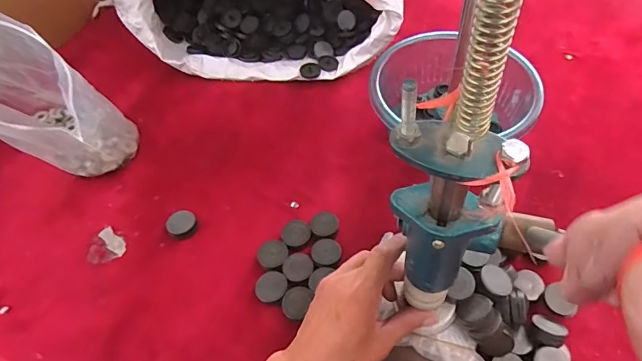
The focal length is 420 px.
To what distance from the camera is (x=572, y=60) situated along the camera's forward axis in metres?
0.65

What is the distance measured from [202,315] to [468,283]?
0.898 ft

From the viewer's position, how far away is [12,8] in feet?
2.38

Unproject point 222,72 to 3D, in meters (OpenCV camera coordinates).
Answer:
(-0.154, -0.171, 0.685)

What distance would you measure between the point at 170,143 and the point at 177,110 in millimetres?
62

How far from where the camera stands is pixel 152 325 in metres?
0.47

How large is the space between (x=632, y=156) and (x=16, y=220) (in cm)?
78.8

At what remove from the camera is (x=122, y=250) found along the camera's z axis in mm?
531

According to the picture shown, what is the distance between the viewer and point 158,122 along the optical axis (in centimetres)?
63.9

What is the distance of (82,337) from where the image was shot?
47.5 centimetres

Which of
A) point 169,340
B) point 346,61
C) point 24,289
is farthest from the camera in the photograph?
point 346,61

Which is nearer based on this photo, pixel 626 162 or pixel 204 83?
pixel 626 162

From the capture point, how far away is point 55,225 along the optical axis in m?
0.55

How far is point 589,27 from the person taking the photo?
692 mm

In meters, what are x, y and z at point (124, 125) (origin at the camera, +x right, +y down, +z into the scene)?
(-0.258, -0.074, 0.593)

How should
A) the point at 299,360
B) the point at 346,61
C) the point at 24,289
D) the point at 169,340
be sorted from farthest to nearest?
the point at 346,61
the point at 24,289
the point at 169,340
the point at 299,360

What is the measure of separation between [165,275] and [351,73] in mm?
393

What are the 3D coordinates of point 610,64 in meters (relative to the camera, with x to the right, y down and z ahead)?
(0.466, -0.188, 0.633)

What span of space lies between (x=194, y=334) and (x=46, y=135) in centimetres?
32.7

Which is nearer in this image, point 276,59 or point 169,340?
point 169,340

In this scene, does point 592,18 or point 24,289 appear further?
point 592,18

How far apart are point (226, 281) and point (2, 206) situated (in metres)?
0.32

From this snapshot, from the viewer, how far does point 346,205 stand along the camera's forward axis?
1.761 ft
